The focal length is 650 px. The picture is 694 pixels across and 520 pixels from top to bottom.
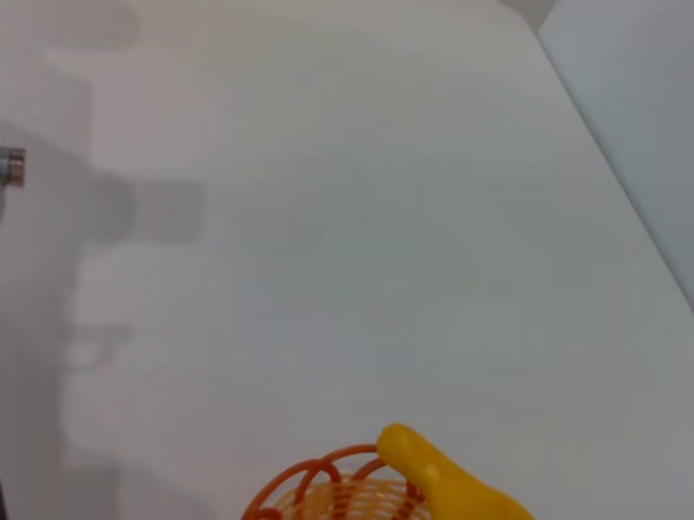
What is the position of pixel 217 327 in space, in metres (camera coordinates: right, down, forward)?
(-0.061, 0.030, 0.297)

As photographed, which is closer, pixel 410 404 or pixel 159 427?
pixel 159 427

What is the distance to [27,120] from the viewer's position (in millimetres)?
333

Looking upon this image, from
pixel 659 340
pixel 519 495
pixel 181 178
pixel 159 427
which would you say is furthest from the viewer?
pixel 659 340

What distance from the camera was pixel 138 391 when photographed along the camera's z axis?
0.266m

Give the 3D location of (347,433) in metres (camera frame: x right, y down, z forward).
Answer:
(-0.002, 0.075, 0.287)

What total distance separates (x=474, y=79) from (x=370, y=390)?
0.992ft

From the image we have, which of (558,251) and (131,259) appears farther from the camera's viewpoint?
(558,251)

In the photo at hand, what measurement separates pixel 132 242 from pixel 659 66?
389 mm

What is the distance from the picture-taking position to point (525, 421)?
325mm

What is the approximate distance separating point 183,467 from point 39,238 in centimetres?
12.3

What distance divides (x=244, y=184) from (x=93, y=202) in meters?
0.078

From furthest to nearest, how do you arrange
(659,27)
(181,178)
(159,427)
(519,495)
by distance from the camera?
1. (659,27)
2. (181,178)
3. (519,495)
4. (159,427)

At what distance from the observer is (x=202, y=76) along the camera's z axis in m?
0.401

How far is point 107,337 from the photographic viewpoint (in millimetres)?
276

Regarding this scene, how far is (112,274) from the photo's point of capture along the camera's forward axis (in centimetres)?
29.6

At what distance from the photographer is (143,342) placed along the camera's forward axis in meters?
0.280

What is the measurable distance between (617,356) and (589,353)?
1.9cm

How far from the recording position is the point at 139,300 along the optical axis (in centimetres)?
29.2

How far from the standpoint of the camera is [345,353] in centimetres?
31.2

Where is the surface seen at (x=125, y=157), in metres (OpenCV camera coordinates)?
(-0.117, -0.053, 0.341)

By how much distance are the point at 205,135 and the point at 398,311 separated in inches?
5.79

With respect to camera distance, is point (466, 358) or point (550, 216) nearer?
point (466, 358)
